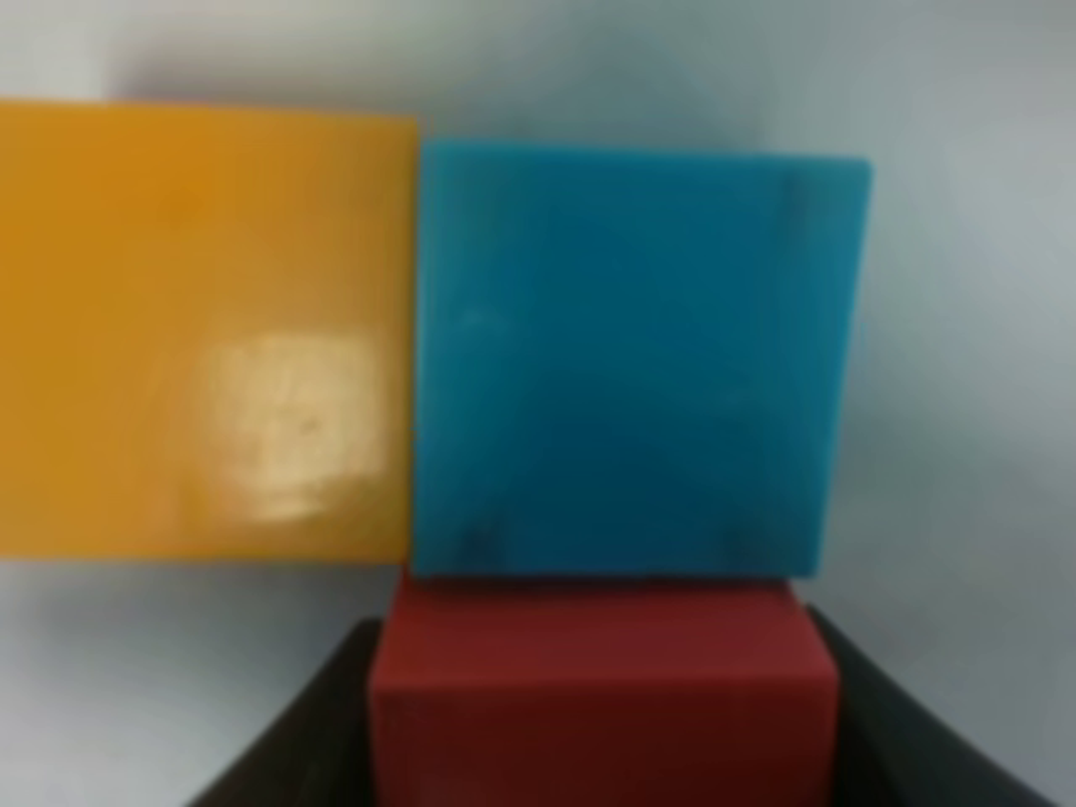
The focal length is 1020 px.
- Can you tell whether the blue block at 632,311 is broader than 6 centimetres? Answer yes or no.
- No
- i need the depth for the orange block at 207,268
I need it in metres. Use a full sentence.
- The orange block at 207,268 appears at a camera distance of 0.097 metres.
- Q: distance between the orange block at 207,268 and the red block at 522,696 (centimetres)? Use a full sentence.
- The orange block at 207,268 and the red block at 522,696 sit about 5.0 centimetres from each other.
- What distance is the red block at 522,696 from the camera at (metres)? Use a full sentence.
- In camera coordinates, the red block at 522,696 has a depth of 0.096 metres.
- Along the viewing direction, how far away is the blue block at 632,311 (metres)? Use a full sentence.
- From the viewpoint of this photo, the blue block at 632,311 is 0.097 metres away.
